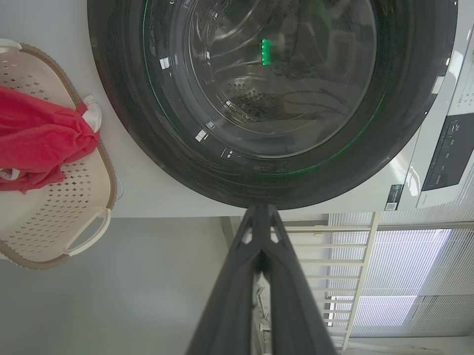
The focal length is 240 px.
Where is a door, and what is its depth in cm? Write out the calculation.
Position in the image: (404, 113)
Edges: (111, 105), (430, 105)
Size in the image = 430 - 111 = 319 px
Physical size ~ 46.2 cm
Depth = focal length * physical size / size in the image = 240 * 46.2 / 319 = 34.8 cm
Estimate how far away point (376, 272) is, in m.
2.068
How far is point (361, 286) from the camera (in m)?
2.136
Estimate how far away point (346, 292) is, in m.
2.196
